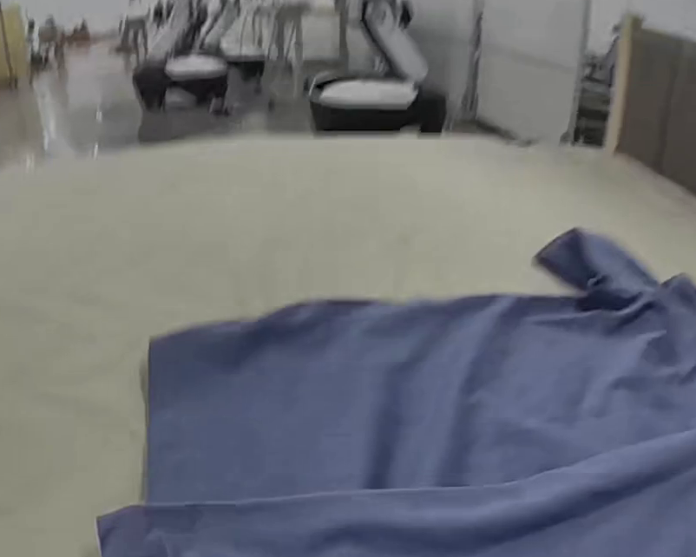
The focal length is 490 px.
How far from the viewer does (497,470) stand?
29.0cm

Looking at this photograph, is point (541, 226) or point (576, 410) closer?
point (576, 410)

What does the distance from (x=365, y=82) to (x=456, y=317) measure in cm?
239.2

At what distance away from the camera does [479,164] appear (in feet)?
3.018

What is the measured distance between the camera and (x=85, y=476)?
24.1 centimetres

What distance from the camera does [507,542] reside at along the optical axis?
0.246m

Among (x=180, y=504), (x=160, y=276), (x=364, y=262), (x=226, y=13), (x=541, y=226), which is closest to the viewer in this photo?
(x=180, y=504)

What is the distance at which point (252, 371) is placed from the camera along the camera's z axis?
33.5 centimetres

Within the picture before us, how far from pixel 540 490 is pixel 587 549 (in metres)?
0.047

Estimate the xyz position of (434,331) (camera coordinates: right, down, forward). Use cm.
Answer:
(7.3, 4.2, 41.3)

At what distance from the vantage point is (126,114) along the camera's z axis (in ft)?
11.794

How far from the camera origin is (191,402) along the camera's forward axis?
11.88 inches

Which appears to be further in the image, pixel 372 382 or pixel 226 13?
pixel 226 13

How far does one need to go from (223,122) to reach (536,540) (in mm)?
3272

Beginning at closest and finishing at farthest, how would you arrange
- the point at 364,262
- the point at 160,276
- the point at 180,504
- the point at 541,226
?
the point at 180,504 < the point at 160,276 < the point at 364,262 < the point at 541,226

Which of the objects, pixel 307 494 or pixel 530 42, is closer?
pixel 307 494

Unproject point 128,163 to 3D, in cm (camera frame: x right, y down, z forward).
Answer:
(-36.5, -21.1, 78.4)

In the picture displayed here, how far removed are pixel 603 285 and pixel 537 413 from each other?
194 mm

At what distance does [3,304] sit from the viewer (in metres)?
0.387

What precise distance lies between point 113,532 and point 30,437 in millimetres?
107

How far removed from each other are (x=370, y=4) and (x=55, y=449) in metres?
2.651

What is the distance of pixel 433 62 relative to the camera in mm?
3858

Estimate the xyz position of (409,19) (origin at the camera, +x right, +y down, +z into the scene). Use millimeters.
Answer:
(421, -1419, 2562)
